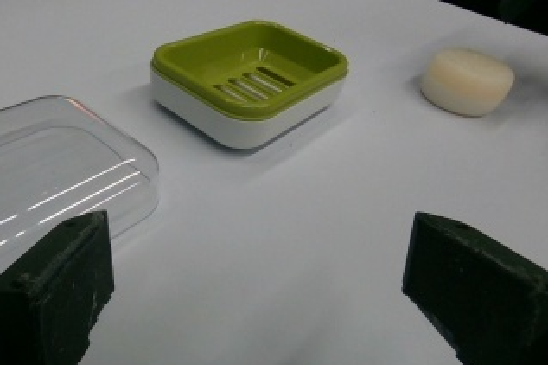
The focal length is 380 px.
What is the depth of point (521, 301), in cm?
6.6
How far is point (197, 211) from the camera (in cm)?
20.5
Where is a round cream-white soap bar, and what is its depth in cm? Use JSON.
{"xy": [467, 78], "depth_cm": 30.1}
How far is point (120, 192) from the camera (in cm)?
20.5
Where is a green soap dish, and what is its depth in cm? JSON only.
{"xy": [248, 76], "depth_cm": 29.6}
